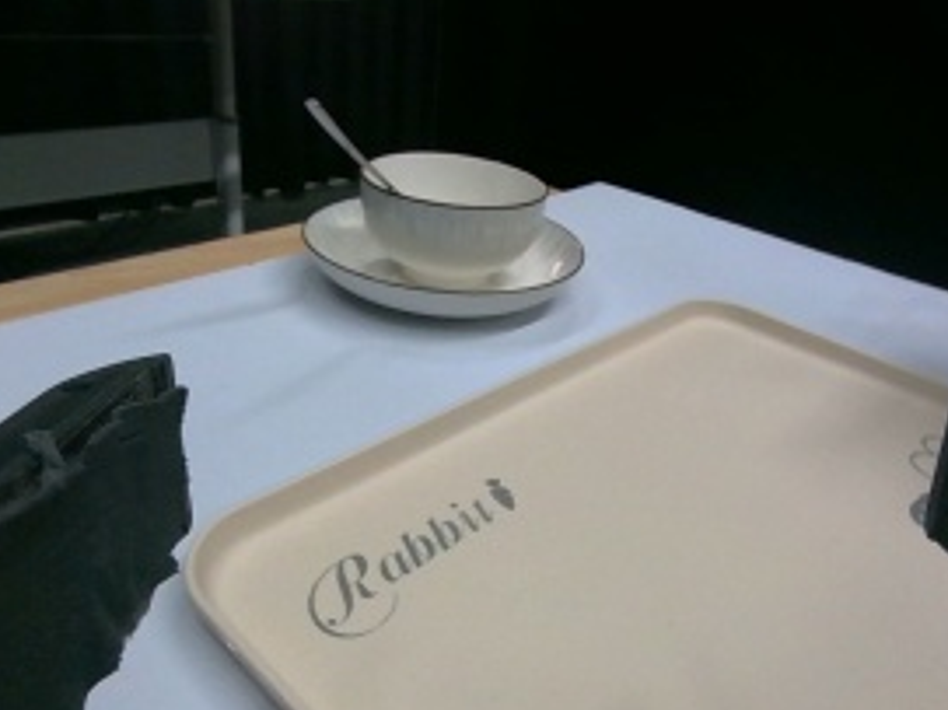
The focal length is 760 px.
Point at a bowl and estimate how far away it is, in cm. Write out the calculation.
Position in the image: (456, 222)
Edge pixels: (365, 218), (543, 218)
Apparent span = 543 - 365 = 178 px
Physical span ≈ 10.6 cm
Depth = focal length · physical span / apparent span = 760 · 10.6 / 178 = 45.3 cm
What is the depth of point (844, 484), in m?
0.346
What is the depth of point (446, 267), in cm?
44.7
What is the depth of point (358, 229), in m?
0.534
